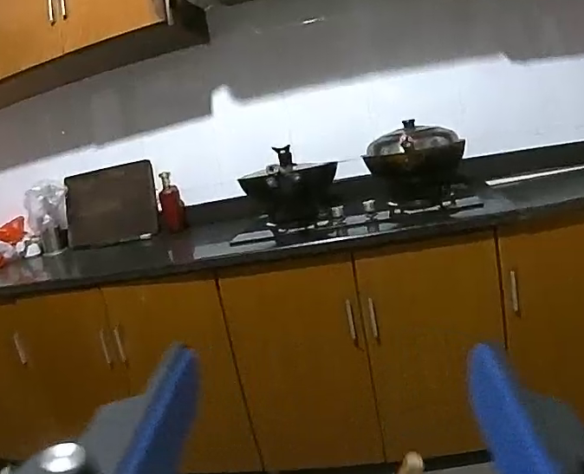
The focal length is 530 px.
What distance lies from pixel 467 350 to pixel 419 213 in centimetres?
40.1

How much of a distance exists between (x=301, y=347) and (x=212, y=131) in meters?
0.936

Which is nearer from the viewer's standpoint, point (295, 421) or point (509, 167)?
point (295, 421)

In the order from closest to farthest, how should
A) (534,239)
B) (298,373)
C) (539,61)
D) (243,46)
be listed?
1. (534,239)
2. (298,373)
3. (539,61)
4. (243,46)

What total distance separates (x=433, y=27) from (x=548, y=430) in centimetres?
190.7

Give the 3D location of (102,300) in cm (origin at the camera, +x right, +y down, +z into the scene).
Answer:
(-57.7, 19.3, 154.3)

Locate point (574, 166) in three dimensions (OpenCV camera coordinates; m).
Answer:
(1.010, -0.250, 1.712)

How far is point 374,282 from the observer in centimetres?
138.2

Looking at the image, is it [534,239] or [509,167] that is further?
[509,167]

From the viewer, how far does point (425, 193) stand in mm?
1558

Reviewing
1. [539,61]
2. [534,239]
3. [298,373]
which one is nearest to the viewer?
[534,239]

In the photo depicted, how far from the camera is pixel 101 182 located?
2.050m

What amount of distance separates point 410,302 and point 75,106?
159.2 cm

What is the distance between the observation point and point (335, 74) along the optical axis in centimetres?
185.9

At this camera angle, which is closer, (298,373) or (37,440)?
(298,373)

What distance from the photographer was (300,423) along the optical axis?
150.5 centimetres

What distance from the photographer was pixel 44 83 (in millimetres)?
1952

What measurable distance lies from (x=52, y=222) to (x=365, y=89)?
1364 millimetres

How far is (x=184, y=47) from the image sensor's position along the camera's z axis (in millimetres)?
1904

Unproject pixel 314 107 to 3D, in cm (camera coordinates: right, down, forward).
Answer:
(7.7, -47.1, 189.2)

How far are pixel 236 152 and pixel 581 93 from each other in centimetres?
131.6

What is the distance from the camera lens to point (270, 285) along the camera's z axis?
4.704ft

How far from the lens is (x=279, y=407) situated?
4.943ft
